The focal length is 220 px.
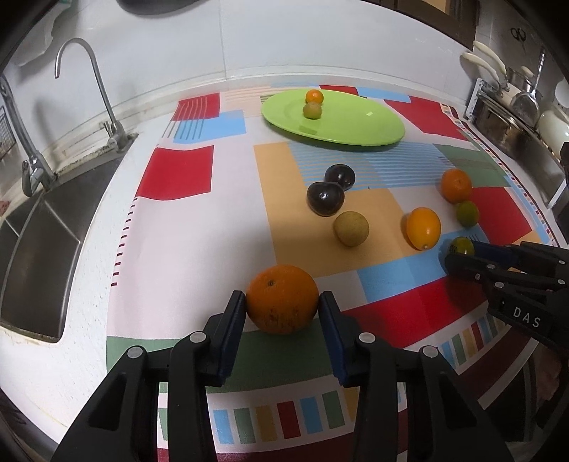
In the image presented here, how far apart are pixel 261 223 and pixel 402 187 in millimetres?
157

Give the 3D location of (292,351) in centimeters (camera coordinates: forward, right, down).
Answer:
(12.2, 0.6, 6.8)

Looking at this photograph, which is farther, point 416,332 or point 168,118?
point 168,118

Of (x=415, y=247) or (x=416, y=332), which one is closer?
(x=416, y=332)

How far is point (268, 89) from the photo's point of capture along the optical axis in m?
0.355

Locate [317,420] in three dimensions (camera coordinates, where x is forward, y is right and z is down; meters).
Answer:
(0.096, 0.021, 0.106)

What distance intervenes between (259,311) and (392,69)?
1.909ft

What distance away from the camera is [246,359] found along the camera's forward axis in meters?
0.119

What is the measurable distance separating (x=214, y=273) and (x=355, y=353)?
11.2 cm

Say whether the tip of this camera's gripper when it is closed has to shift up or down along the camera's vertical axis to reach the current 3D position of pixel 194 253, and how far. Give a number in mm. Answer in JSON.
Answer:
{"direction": "up", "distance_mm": 25}

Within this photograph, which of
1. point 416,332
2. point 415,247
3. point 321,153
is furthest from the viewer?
point 321,153

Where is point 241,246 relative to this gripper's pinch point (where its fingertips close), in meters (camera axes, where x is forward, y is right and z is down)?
(0.035, -0.031, -0.030)

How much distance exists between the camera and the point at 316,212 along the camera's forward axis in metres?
0.177

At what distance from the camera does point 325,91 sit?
1.112ft

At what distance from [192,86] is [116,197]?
289mm

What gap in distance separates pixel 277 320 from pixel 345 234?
81mm

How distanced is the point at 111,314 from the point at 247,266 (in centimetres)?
11.5

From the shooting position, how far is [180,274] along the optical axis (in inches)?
5.95

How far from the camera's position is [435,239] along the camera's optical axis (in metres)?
0.145

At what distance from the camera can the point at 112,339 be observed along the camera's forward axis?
11.1 cm

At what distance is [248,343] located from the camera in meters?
0.125

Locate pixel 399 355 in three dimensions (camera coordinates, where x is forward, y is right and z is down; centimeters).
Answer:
(6.9, 4.7, 4.5)

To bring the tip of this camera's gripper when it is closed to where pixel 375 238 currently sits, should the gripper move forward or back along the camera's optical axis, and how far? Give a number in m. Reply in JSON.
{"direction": "forward", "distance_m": 0.038}

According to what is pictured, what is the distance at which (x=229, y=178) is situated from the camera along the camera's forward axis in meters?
0.213

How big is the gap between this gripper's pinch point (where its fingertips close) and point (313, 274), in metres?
0.033

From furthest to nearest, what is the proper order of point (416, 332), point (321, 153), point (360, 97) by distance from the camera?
point (360, 97) > point (321, 153) > point (416, 332)

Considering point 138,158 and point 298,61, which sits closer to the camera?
point 138,158
